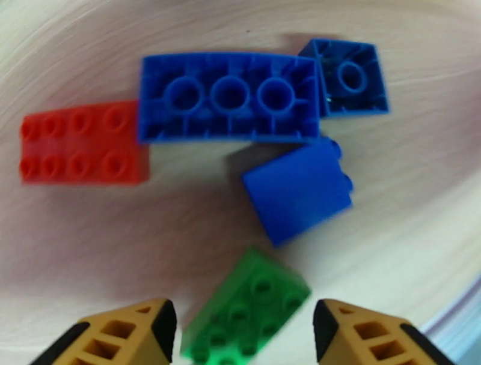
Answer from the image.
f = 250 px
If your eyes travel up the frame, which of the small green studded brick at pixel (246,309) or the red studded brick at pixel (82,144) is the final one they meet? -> The red studded brick
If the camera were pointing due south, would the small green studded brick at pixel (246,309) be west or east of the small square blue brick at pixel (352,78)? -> East
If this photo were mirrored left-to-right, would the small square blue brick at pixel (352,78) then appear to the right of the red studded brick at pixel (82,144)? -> No
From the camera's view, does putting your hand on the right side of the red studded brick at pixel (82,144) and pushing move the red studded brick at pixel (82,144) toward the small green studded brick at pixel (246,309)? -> No
